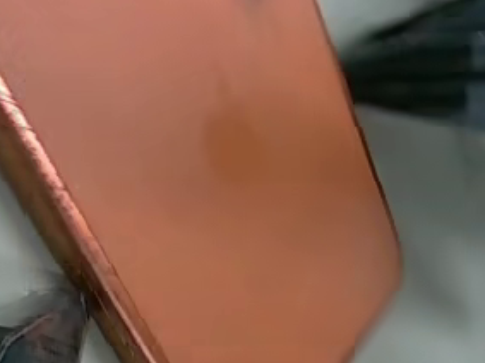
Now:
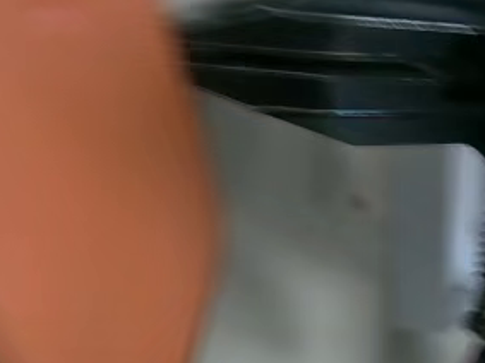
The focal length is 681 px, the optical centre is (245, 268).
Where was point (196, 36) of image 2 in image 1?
[359, 72]
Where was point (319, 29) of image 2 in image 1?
[456, 51]
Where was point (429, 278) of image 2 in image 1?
out of view
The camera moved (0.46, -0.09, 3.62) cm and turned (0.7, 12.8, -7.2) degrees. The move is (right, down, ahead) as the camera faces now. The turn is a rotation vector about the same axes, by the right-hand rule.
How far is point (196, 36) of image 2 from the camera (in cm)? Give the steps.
Match in image 1: (359, 72)
Lens distortion: small
Corrected for the turn = (359, 72) rotated by (-0.7, -12.8, 7.2) degrees = (229, 90)
Parallax in y = 90 − 36 = 54 px
Pixels from centre = 90 − 268 = -178 px
Depth = (focal length × move down − pixels from centre × move ahead) / parallax = (681 × (-0.09) − (-178) × 3.62) / 54 = (-61.29 − (-644.36)) / 54 = 583.07 / 54 = 10.8 cm
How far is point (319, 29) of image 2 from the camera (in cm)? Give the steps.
Match in image 1: (456, 51)
Lens distortion: small
Corrected for the turn = (456, 51) rotated by (-0.7, -12.8, 7.2) degrees = (321, 87)
Parallax in y = 87 − 29 = 58 px
Pixels from centre = 87 − 268 = -181 px
Depth = (focal length × move down − pixels from centre × move ahead) / parallax = (681 × (-0.09) − (-181) × 3.62) / 58 = (-61.29 − (-655.22)) / 58 = 593.93 / 58 = 10.2 cm
